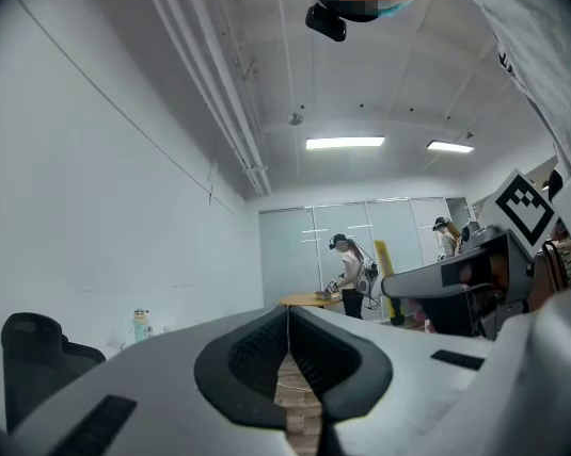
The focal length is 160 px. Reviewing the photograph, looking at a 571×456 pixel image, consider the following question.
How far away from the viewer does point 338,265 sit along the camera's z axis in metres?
2.76

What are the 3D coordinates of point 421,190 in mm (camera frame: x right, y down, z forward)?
(3037, -858, 2931)

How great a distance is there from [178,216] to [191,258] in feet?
1.39

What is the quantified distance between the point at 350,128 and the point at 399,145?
4.289 feet

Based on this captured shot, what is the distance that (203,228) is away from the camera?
170.3 cm

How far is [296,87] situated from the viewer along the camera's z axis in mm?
2040

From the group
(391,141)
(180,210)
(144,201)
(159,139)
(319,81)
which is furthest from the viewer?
(391,141)

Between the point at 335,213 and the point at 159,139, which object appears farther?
the point at 335,213

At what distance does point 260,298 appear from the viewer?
106.65 inches

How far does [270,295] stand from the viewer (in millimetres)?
2749

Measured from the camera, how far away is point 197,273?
149.8 centimetres

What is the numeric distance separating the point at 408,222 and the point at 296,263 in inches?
95.10

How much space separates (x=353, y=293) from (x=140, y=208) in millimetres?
2245

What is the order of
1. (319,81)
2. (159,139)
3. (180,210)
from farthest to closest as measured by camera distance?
1. (319,81)
2. (180,210)
3. (159,139)

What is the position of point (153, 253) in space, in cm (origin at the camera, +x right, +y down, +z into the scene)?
(-97.3, 18.3, 98.4)

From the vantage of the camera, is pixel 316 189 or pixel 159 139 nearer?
pixel 159 139

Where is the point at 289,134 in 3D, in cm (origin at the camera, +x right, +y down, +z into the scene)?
(8.0, -178.9, 282.8)

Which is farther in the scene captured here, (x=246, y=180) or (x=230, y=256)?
(x=246, y=180)

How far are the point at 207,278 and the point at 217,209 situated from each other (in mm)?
928

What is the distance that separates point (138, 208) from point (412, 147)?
466.1cm

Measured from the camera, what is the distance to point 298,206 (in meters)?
3.16

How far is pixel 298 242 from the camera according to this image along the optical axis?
9.750ft

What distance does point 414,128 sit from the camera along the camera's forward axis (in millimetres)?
2382
